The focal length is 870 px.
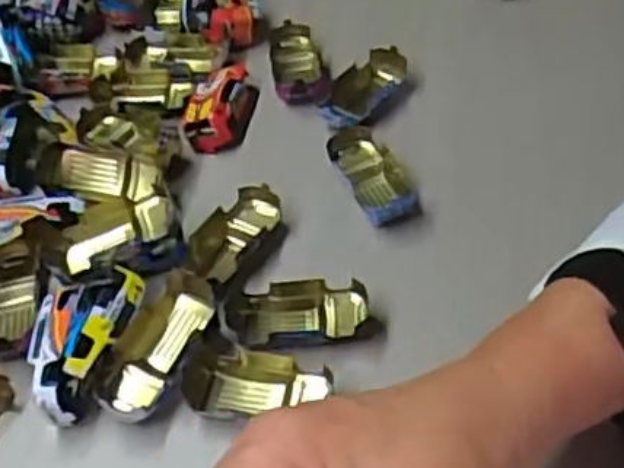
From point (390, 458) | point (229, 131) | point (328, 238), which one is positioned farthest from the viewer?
point (229, 131)

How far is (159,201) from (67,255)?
2.14 inches

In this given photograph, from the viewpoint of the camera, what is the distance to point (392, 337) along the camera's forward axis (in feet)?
1.345

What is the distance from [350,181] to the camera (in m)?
0.475

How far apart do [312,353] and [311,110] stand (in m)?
0.174

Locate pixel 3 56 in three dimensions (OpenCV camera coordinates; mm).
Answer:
(-190, -110, 545)

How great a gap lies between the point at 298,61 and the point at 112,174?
5.91 inches

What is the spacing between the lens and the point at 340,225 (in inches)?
17.78

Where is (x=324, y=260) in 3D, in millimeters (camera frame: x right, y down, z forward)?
(6, 13, 435)

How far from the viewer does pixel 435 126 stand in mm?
620

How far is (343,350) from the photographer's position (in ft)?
1.309

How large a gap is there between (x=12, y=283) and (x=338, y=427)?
0.248 meters

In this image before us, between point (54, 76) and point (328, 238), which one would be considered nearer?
point (328, 238)

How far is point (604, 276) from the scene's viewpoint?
12.75 inches

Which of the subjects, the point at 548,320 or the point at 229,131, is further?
the point at 229,131

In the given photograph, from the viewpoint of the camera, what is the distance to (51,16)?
0.548 m

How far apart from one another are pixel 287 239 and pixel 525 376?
0.194 metres

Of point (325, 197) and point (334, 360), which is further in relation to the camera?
point (325, 197)

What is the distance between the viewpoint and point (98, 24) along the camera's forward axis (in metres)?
0.594

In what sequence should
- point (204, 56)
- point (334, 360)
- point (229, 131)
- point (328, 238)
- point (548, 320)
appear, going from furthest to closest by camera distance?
point (204, 56) → point (229, 131) → point (328, 238) → point (334, 360) → point (548, 320)

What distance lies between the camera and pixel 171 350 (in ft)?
1.340

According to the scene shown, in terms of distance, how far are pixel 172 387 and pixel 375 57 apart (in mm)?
246

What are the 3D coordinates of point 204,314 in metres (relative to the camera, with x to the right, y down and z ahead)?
(-0.049, 0.037, 0.408)
